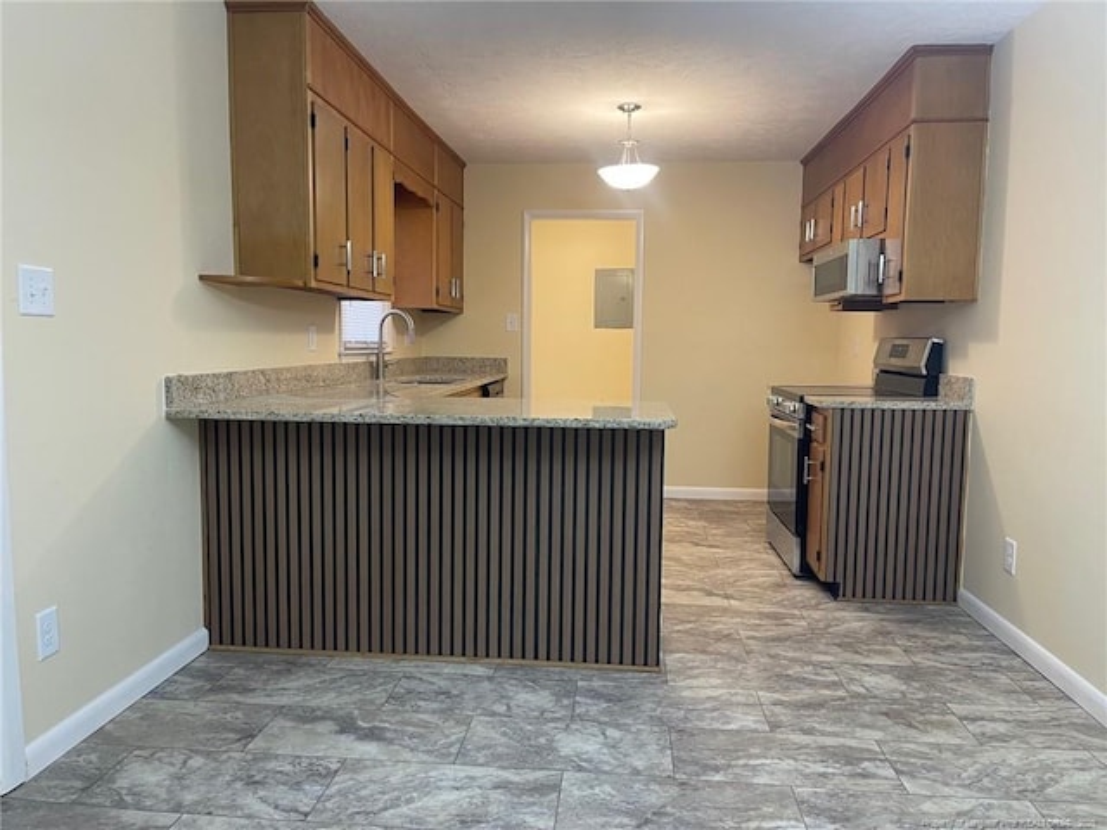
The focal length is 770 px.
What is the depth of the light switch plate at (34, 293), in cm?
187.4
